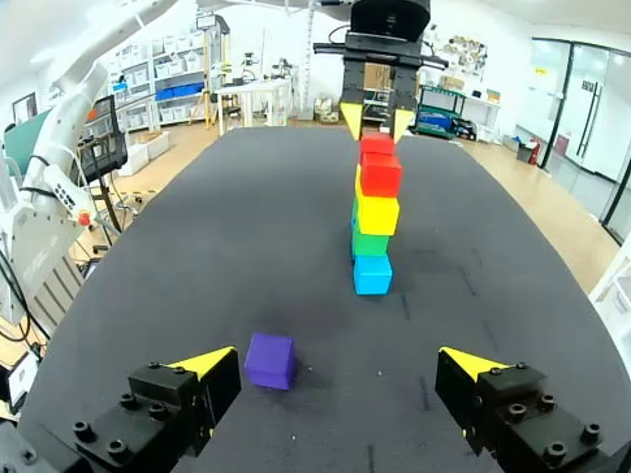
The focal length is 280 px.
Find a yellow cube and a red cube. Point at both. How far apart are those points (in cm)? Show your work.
Yellow cube: pixel (379, 213), depth ≈ 23.1 cm
Red cube: pixel (381, 173), depth ≈ 22.1 cm
Offset across the image ≈ 3.3 cm
Depth offset = 23.1 - 22.1 = 1.0 cm
Total distance = sqrt(offset across the image^2 + depth offset^2) = sqrt(3.3^2 + 1.0^2) = 3.4 cm
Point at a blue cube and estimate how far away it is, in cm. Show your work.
Location: (372, 270)
Opposite edges: (354, 274), (392, 274)
Size in pixels = 392 - 354 = 38 px
True size ≈ 3.5 cm
Distance from the camera = focal length * true size / size in pixels = 280 * 3.5 / 38 = 25.8 cm
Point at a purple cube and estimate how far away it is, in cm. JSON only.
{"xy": [271, 363], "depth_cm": 17.1}
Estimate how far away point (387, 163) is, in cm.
22.3
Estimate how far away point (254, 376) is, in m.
0.170
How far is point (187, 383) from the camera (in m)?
0.063
